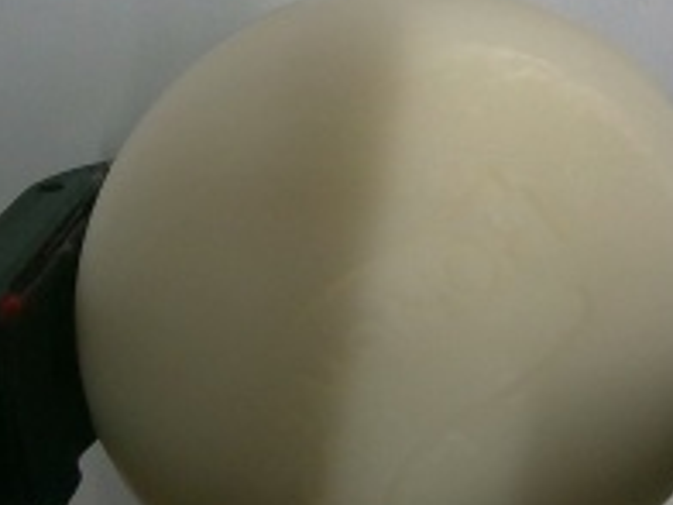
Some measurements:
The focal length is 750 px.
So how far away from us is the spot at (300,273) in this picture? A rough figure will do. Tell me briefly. In camera coordinates, the spot at (300,273) has a depth of 0.07 meters.
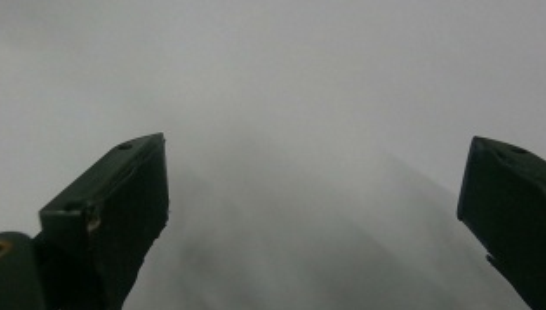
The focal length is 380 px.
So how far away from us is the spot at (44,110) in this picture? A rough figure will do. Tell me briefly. In camera coordinates, the spot at (44,110) has a depth of 0.14 meters.
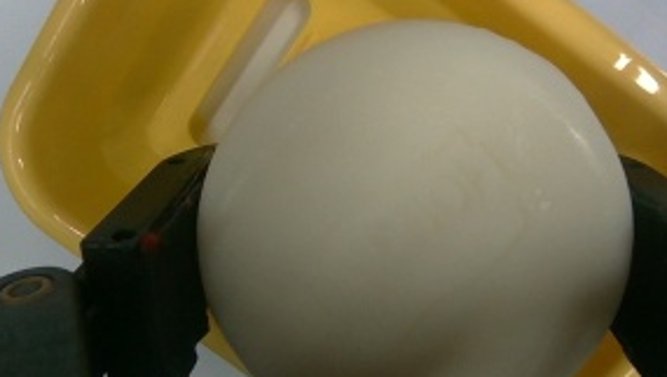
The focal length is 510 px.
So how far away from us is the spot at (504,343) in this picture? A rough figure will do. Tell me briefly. In camera coordinates, the spot at (504,343) has a depth of 0.07 meters.
